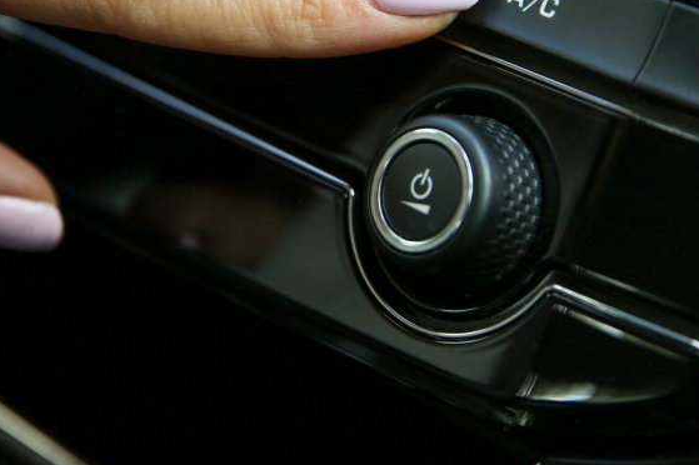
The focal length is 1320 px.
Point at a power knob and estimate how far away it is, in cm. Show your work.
Location: (457, 209)
Edges: (455, 308), (458, 115)
Size in pixels = √((458 - 455)² + (308 - 115)²) = 193 px
Actual size ≈ 2.7 cm
Depth = focal length × actual size / size in pixels = 1320 × 2.7 / 193 = 18.5 cm
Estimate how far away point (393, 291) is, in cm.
19.8
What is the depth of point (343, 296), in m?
0.200
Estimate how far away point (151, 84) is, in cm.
21.9
